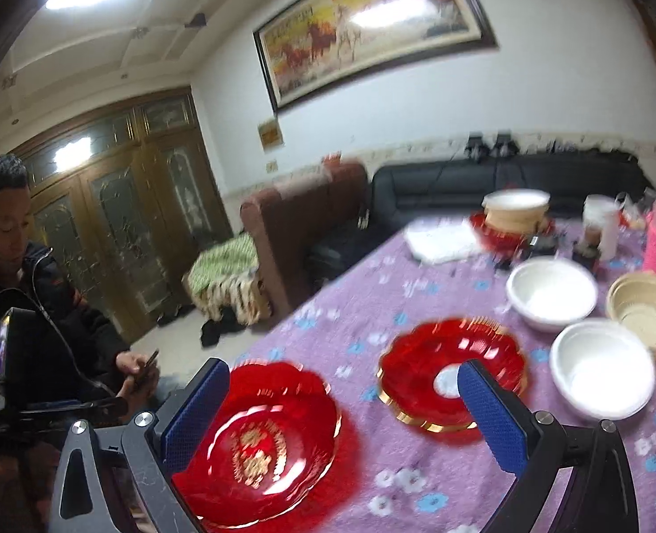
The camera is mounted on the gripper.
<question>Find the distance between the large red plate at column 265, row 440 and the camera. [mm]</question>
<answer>approximately 245 mm</answer>
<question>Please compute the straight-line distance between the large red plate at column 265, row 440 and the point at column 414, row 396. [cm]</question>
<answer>approximately 16.8 cm</answer>
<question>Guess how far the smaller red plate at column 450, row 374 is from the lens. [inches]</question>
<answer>approximately 10.5 in</answer>
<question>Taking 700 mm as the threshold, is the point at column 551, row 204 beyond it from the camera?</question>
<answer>yes</answer>
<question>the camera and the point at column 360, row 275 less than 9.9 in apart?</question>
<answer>no</answer>
